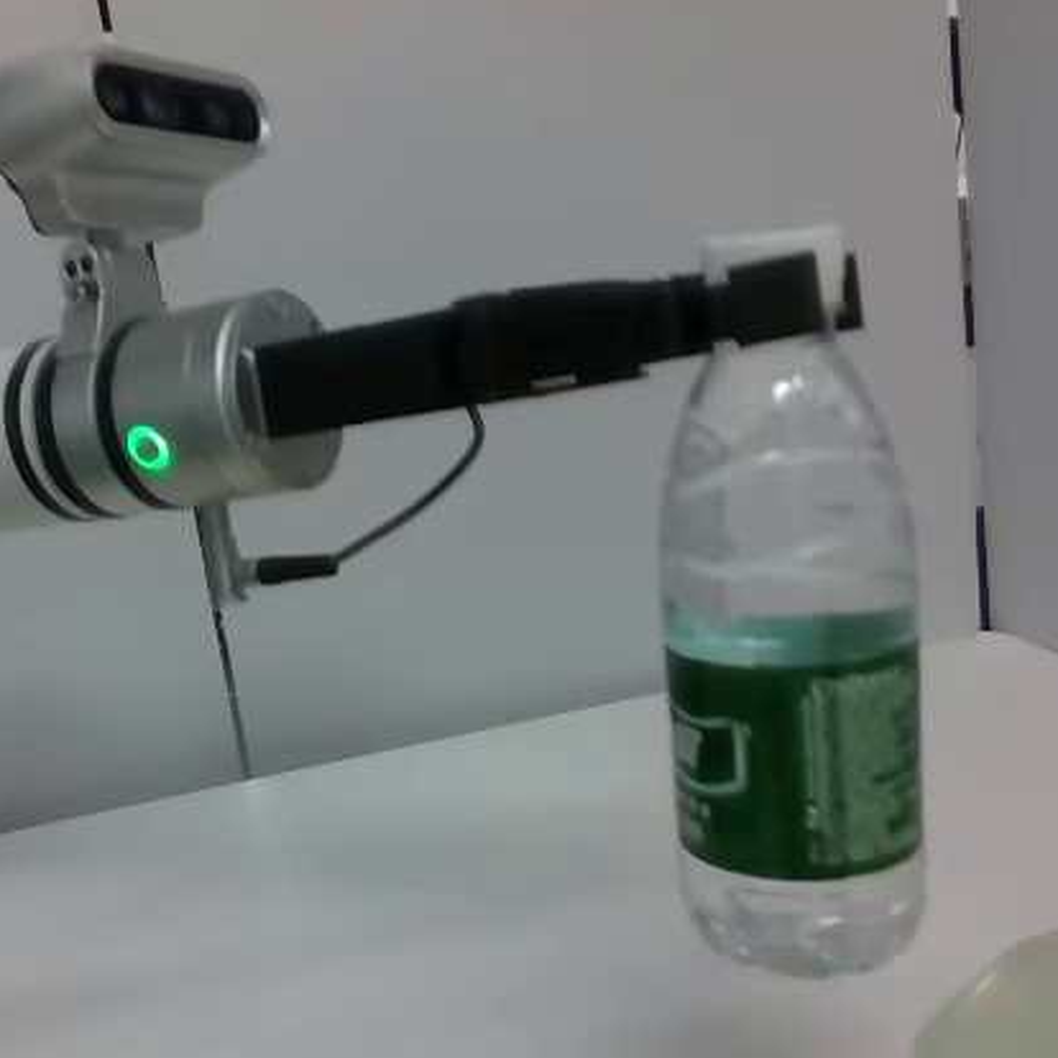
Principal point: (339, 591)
Taking the camera as the origin, where is the bottle? Express it as x, y, z in centimeters along x right, y down, z forward.
10.5, -1.3, 36.5
